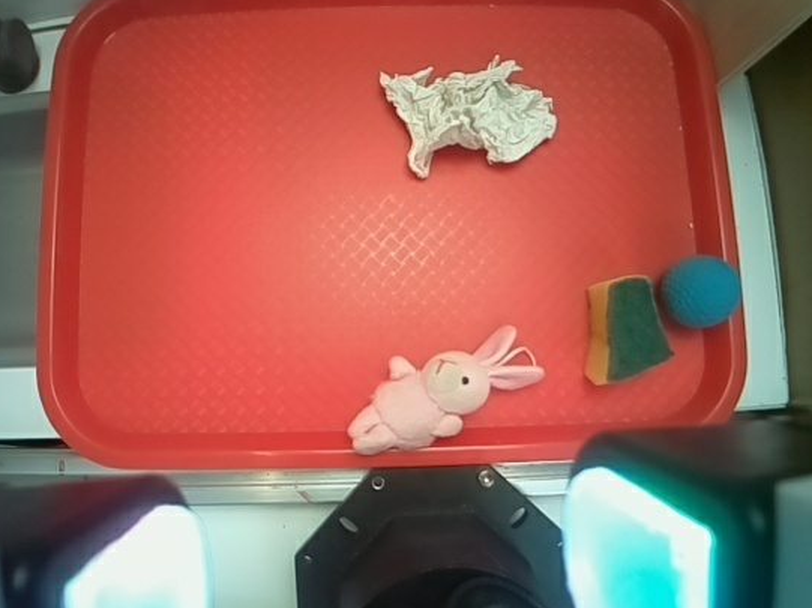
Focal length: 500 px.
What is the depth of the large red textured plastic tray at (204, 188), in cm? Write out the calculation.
Physical size: about 40.4 cm
Opposite edges: (42, 225), (729, 204)
Apparent size = sqrt((729 - 42)^2 + (225 - 204)^2) = 687 px
Distance from the camera = focal length * physical size / apparent size = 500 * 40.4 / 687 = 29.4 cm
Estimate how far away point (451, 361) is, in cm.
26.2
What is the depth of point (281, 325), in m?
0.289
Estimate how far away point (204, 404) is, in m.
0.285
